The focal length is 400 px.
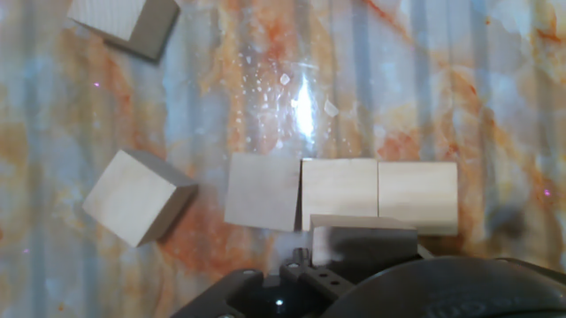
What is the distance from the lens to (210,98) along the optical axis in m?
0.323

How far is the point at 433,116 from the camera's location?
1.017 ft

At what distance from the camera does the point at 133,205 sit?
27.5cm

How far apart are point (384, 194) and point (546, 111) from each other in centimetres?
15.1

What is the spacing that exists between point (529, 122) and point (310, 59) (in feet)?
0.569

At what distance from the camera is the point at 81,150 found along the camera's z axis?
32.8 centimetres

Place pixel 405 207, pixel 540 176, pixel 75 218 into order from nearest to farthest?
pixel 405 207
pixel 540 176
pixel 75 218

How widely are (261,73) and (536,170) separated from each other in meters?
0.224

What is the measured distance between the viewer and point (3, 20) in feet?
1.100

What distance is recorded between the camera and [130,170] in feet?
0.904

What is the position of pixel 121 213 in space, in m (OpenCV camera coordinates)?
(-0.115, 0.036, 0.275)

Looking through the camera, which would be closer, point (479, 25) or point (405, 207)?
point (405, 207)

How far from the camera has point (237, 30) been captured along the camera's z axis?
0.322m

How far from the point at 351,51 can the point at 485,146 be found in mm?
126

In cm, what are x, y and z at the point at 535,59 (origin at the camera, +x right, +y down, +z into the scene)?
(18.8, -7.7, 30.6)

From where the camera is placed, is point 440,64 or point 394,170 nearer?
point 394,170

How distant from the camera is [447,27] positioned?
12.24 inches

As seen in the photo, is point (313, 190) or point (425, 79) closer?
point (313, 190)

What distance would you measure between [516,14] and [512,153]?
107 millimetres

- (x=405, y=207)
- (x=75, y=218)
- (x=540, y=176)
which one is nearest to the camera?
(x=405, y=207)

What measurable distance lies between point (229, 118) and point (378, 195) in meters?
0.134

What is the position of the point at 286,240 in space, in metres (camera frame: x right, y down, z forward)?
(-0.001, 0.063, 0.316)

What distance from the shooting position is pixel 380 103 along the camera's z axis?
31.3 cm
